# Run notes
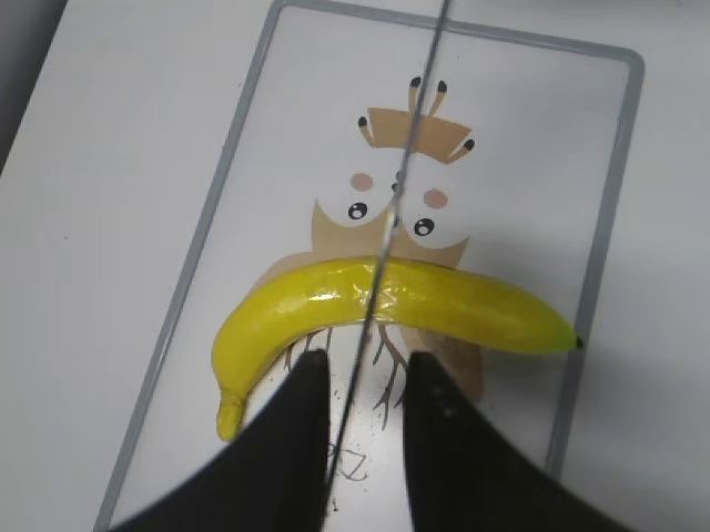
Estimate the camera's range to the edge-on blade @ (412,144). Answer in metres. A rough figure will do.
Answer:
The camera is 0.30m from the edge-on blade @ (412,144).
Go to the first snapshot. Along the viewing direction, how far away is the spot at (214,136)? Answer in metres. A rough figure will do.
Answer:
Estimated at 0.32m.
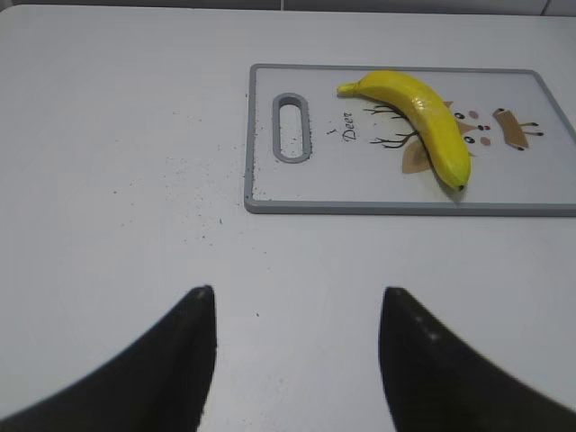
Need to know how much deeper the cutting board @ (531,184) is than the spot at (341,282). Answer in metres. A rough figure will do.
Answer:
Around 0.06m, I think.
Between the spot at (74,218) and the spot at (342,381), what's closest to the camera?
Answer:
The spot at (342,381) sits closer.
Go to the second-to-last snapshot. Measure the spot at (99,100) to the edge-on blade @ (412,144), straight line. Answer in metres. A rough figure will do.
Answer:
Close to 0.20m.
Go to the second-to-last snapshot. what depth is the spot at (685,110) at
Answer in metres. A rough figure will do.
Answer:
It's about 0.28m away.
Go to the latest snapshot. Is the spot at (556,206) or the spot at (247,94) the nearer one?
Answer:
Looks like the spot at (556,206).
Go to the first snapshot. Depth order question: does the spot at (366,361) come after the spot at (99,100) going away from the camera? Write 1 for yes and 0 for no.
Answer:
0
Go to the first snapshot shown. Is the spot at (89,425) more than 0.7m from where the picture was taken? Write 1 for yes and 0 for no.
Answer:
0
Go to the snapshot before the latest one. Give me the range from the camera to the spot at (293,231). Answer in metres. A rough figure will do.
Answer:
Depth: 0.30m.
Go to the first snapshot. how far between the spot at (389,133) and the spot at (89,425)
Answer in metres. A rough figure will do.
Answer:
It comes to 0.24m.
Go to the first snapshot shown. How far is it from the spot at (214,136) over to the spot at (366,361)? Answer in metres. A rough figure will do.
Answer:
About 0.16m apart.
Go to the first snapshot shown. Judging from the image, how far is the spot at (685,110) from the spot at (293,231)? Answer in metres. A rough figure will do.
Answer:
Roughly 0.21m in a straight line.
